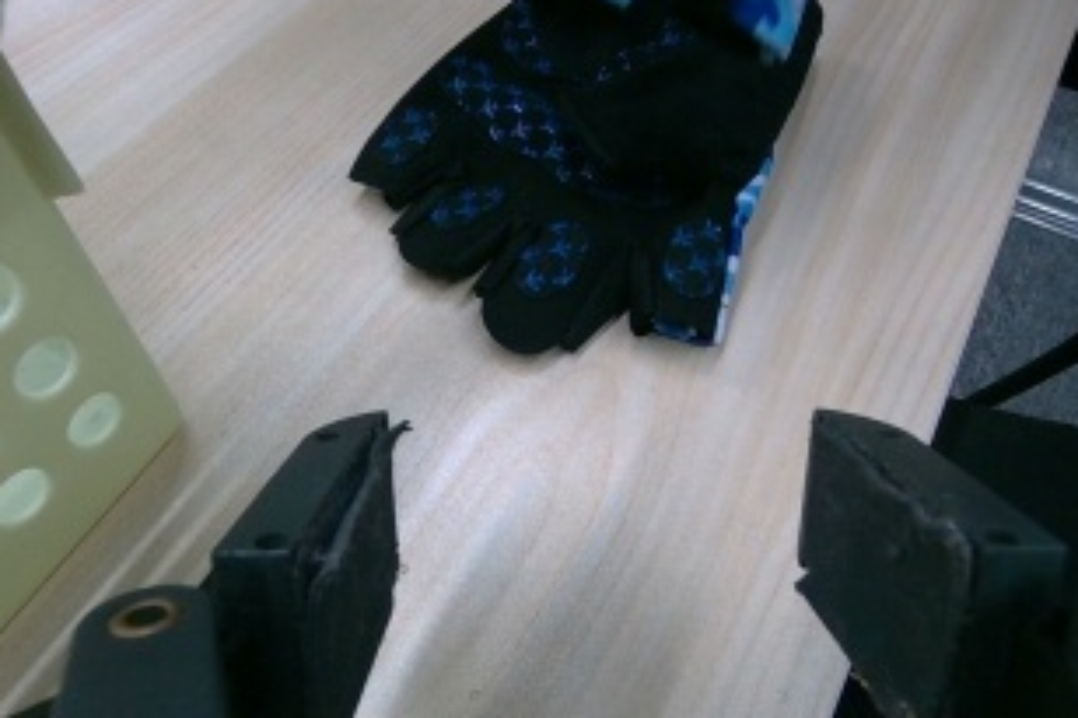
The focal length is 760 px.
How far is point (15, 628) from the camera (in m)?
0.122
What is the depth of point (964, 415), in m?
0.284
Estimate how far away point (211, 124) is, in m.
0.184
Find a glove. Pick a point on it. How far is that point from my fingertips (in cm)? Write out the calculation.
Where the fingertips would meet: at (607, 460), depth ≈ 11.4 cm
Glove: at (561, 194), depth ≈ 16.8 cm
Ahead = object depth - fingertip depth = 16.8 - 11.4 = 5.4 cm
Right of the fingertips ≈ -0.5 cm
Down from the fingertips ≈ -5.5 cm
Total distance = √(ahead² + right² + down²) = √(5.4² + (-0.5)² + (-5.5)²) = 7.7 cm
